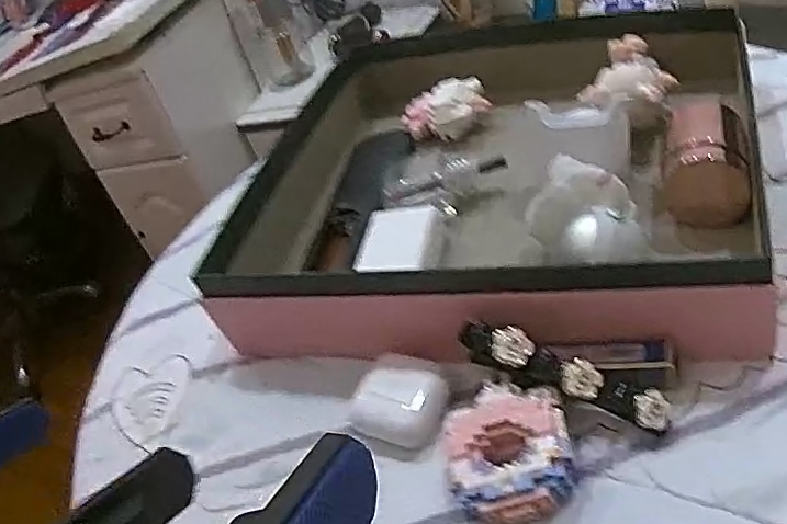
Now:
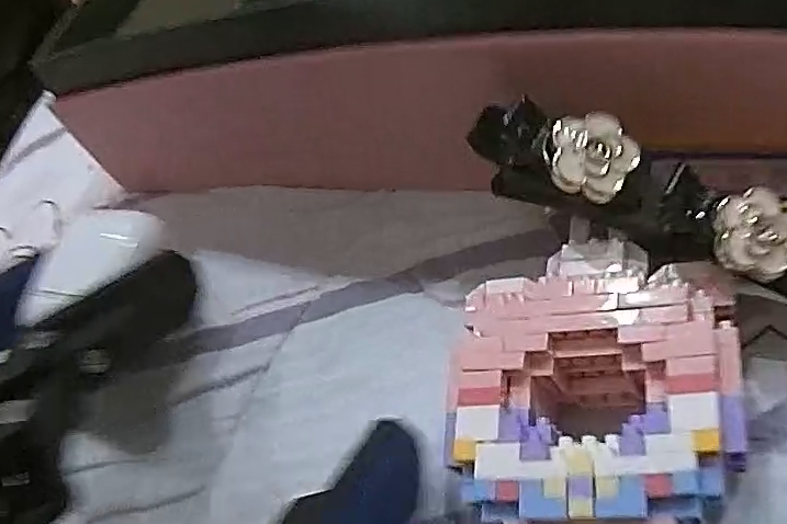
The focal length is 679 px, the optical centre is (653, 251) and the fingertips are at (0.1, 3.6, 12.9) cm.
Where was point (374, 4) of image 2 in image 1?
[400, 280]
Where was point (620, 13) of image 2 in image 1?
[523, 285]
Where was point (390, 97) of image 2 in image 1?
[413, 318]
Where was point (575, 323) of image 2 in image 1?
[496, 420]
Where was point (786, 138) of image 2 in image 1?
[604, 334]
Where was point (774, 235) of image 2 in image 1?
[589, 380]
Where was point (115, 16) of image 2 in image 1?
[230, 250]
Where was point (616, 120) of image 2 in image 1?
[522, 330]
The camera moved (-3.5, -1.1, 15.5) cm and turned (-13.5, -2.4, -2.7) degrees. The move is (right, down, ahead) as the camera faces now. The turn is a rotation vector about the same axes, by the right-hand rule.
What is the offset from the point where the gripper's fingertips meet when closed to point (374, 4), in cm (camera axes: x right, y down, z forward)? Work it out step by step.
Same point in image 1: (400, 280)
Lens distortion: too large to triangulate
Depth by eye: about 11.4 cm
Right of the camera: about -5.2 cm
Down from the camera: about -4.6 cm
From the fingertips = (right, down, depth) - fingertips = (-5.2, -4.6, 11.4) - (0.1, 3.6, 12.9) = (-5.3, -8.2, -1.5) cm
Is that point where the fingertips would close? no
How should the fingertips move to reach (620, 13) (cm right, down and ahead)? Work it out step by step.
Same point in image 1: (523, 285)
Lens distortion: too large to triangulate
Depth by eye: about 11.1 cm
Right of the camera: about -0.6 cm
Down from the camera: about -4.1 cm
From the fingertips = (right, down, depth) - fingertips = (-0.6, -4.1, 11.1) - (0.1, 3.6, 12.9) = (-0.7, -7.7, -1.8) cm
Is that point where the fingertips would close? no
